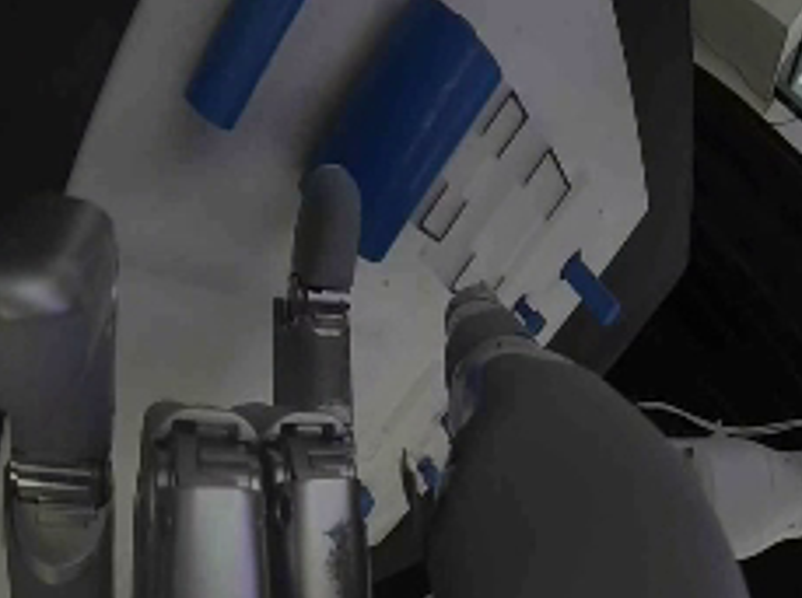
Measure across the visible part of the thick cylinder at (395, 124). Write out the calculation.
Actual span: about 3.1 cm
Edges: (348, 94), (448, 159)
Span in pixels = sqrt((448 - 348)^2 + (159 - 94)^2) = 119 px
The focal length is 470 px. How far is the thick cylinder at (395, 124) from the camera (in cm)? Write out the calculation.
Depth = focal length * actual span / span in pixels = 470 * 3.1 / 119 = 12.2 cm
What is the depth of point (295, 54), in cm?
11.8
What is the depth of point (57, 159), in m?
0.100
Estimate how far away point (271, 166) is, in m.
0.135
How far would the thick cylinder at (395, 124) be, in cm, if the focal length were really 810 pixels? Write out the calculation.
Depth = focal length * actual span / span in pixels = 810 * 3.1 / 119 = 21.1 cm
